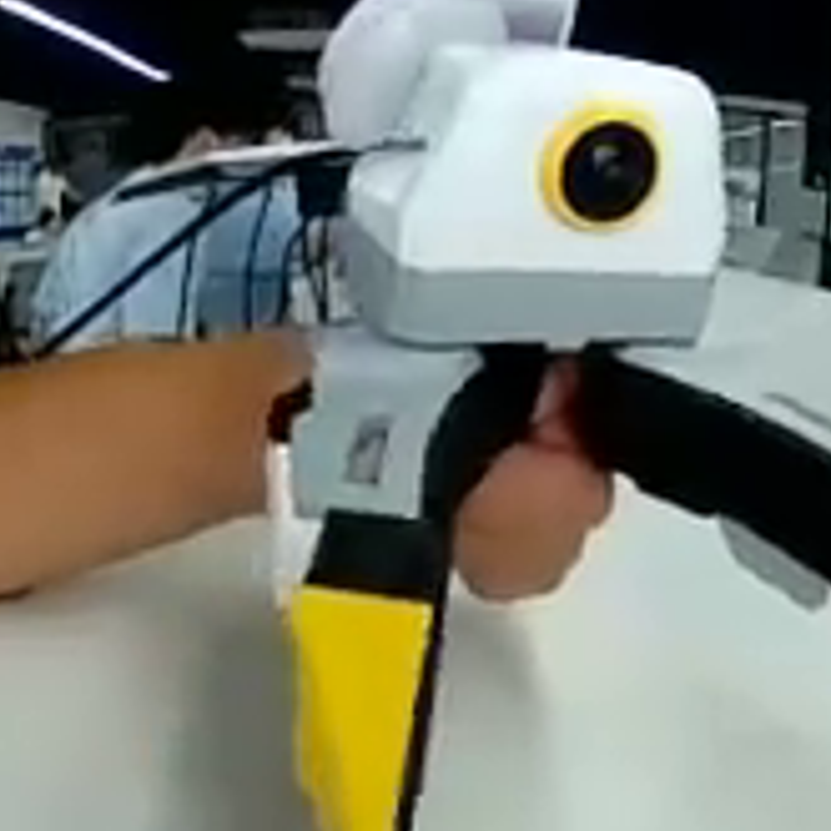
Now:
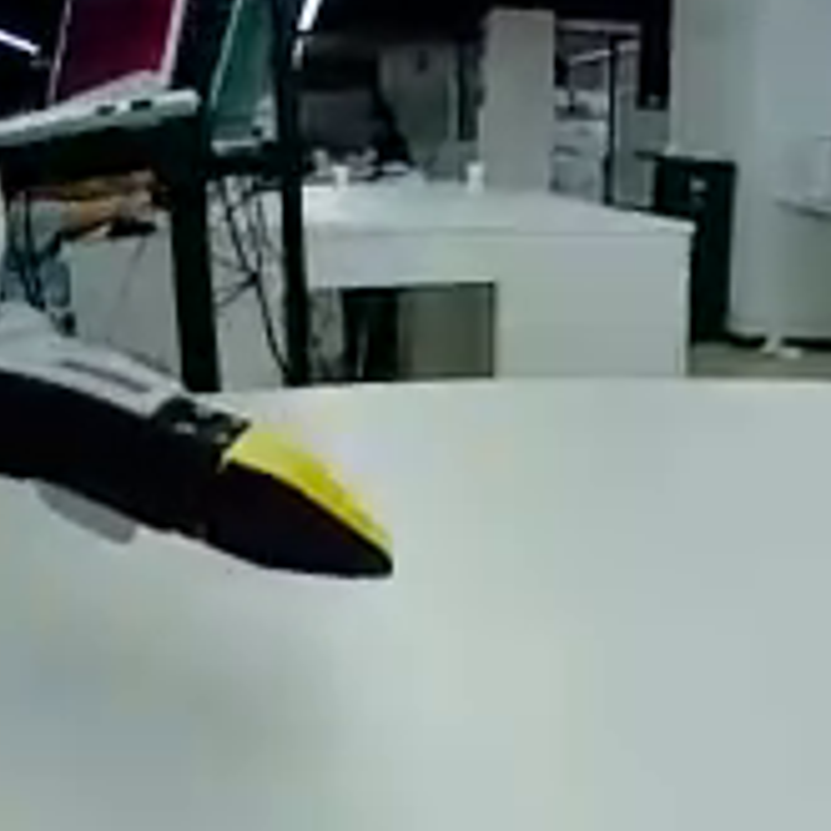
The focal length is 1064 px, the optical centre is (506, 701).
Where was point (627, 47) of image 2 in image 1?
[783, 126]
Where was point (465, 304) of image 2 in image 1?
hidden
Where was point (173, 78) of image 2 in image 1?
hidden
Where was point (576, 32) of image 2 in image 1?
[742, 109]
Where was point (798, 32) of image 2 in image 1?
out of view
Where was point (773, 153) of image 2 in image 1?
out of view
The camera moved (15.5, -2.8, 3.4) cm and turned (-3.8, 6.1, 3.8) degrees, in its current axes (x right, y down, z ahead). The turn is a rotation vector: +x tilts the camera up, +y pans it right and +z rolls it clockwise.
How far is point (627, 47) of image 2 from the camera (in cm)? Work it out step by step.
Match in image 1: (783, 126)
Lens distortion: too large to triangulate
Estimated depth ≈ 491.9 cm
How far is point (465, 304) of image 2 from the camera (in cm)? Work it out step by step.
Match in image 1: hidden, so can't triangulate
Estimated depth ≈ 192.2 cm
